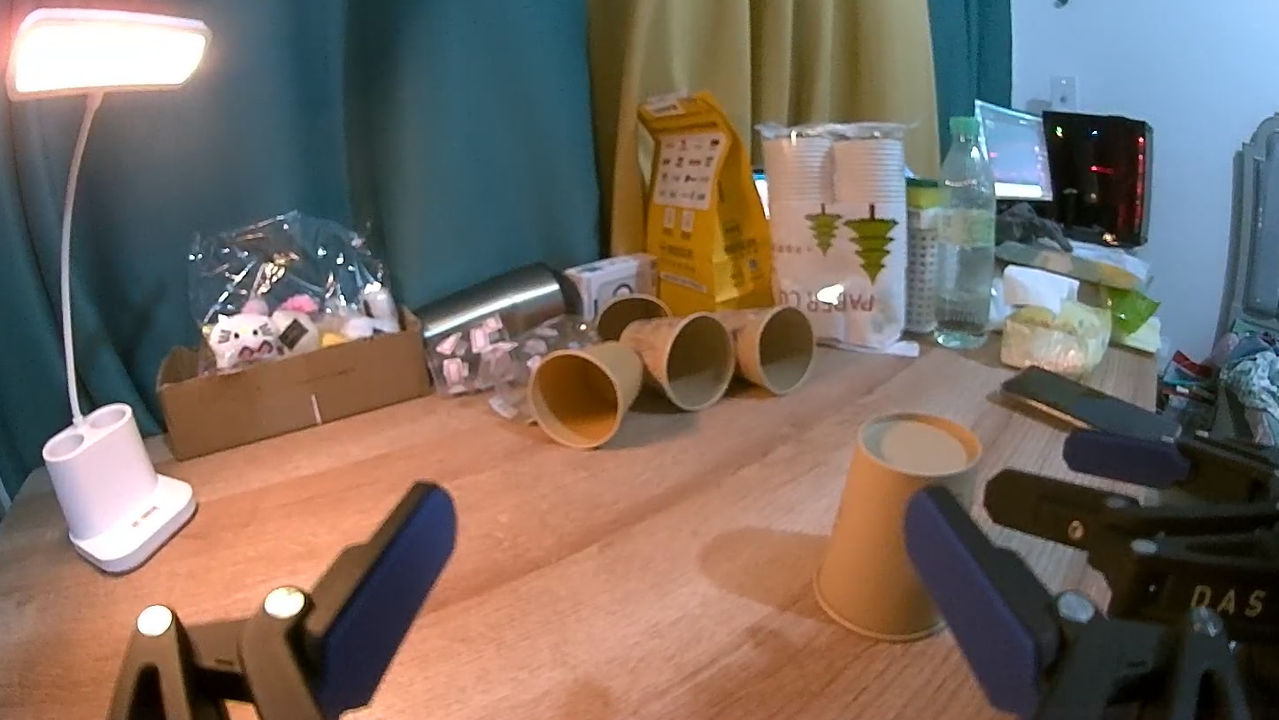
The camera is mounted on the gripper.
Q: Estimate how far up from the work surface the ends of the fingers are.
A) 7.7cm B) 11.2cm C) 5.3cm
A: B
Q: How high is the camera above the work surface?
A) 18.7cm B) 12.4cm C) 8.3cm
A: A
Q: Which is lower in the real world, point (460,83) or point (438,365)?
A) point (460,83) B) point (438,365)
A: B
